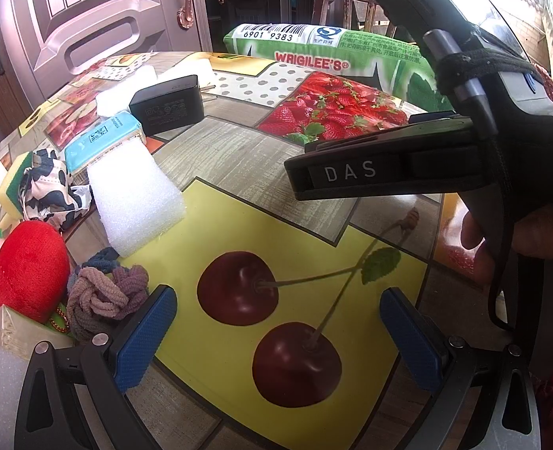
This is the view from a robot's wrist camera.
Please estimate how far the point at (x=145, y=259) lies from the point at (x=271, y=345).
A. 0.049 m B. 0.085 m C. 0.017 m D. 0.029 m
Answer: B
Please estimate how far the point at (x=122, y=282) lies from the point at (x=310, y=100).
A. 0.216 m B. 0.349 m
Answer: A
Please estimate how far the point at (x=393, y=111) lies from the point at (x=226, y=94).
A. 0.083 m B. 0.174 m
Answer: B
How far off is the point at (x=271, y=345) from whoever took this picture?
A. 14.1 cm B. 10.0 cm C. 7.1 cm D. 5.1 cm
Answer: B
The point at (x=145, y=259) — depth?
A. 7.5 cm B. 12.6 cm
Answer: B
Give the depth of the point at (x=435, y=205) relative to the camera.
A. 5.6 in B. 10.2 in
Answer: A
